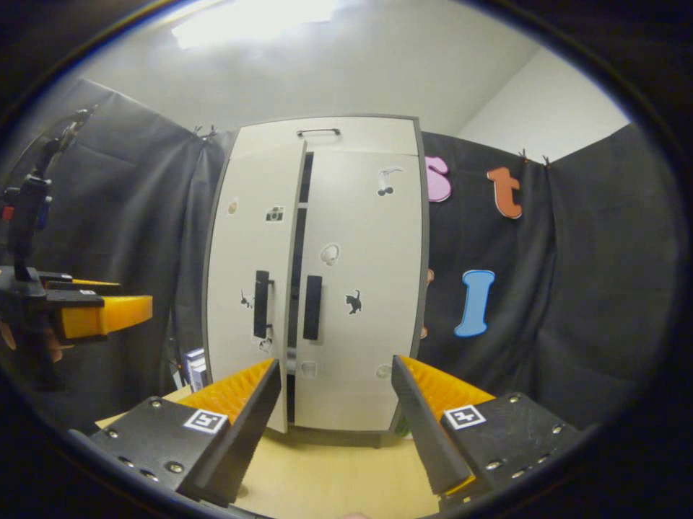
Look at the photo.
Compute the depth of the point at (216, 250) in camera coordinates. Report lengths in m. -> 0.482m.
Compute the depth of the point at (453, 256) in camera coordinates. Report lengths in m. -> 0.859m.
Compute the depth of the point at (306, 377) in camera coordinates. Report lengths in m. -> 0.474m.
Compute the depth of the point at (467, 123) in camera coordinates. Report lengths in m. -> 1.867m.
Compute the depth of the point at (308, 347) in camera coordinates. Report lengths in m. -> 0.479m.
